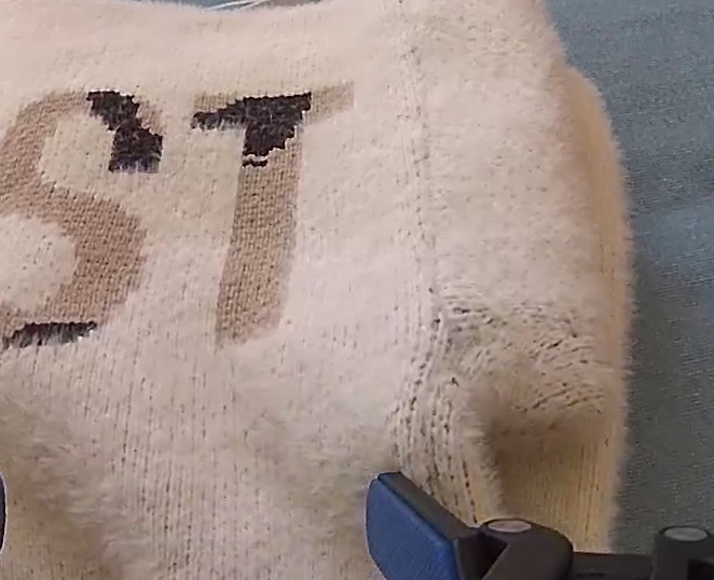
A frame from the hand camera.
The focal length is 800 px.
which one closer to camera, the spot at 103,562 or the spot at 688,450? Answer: the spot at 103,562
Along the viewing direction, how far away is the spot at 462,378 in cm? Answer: 19 centimetres
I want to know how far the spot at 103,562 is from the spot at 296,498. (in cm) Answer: 6 centimetres
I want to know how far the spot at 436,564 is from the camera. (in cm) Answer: 10 centimetres
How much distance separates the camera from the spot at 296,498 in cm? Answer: 21 centimetres
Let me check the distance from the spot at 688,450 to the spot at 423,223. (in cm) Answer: 12 centimetres
